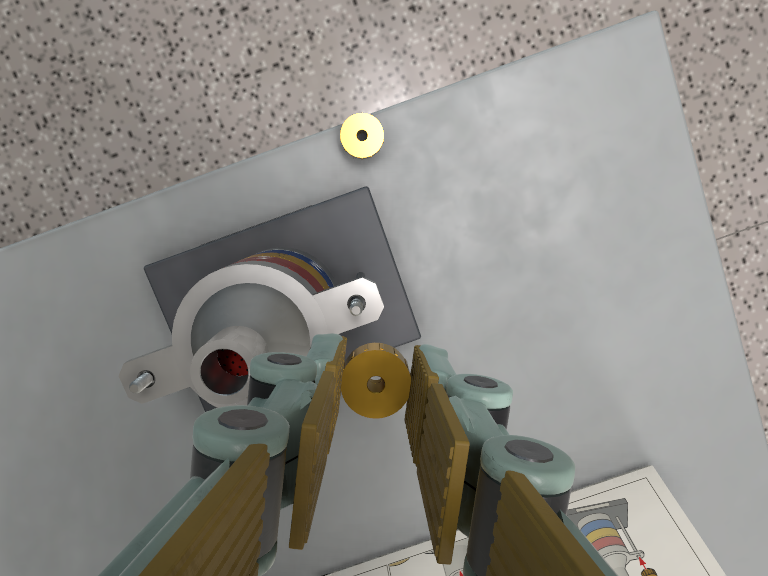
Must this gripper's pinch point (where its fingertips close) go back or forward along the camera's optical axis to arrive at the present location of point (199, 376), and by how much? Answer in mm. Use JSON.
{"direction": "forward", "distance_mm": 21}

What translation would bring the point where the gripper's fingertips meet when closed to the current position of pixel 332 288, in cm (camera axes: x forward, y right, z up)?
(6.5, -2.2, 4.0)

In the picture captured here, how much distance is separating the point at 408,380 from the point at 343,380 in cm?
2.6

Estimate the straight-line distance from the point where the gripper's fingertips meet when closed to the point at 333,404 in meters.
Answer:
0.022

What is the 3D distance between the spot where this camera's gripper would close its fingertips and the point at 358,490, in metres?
0.238

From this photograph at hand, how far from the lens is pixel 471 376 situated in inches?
6.97

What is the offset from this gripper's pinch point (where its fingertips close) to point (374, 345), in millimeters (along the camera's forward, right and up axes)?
(22, -1, 17)

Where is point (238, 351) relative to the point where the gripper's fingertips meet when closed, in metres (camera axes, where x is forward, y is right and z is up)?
(0.019, -0.055, 0.015)

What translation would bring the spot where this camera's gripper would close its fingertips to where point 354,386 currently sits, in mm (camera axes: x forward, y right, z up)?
(17, -9, 1)

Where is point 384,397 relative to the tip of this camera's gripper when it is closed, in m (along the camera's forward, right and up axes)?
(0.018, 0.003, -0.003)

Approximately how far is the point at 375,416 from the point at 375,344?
2.9 cm

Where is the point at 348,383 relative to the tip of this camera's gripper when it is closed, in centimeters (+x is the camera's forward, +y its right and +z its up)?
(1.7, -1.1, 0.3)

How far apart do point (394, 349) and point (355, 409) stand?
28mm

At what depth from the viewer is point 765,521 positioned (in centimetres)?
41.7

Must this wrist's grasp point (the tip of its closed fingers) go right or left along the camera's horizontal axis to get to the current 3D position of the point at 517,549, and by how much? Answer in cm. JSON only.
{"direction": "right", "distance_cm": 2.9}

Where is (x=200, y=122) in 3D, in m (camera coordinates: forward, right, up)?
(1.176, -0.399, 0.360)

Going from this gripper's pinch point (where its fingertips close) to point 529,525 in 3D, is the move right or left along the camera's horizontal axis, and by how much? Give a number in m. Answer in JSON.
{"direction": "right", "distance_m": 0.030}

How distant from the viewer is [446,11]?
45.38 inches

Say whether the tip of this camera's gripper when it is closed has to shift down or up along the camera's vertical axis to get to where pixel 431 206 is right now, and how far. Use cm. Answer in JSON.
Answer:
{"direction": "up", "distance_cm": 9.6}

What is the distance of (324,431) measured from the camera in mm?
144
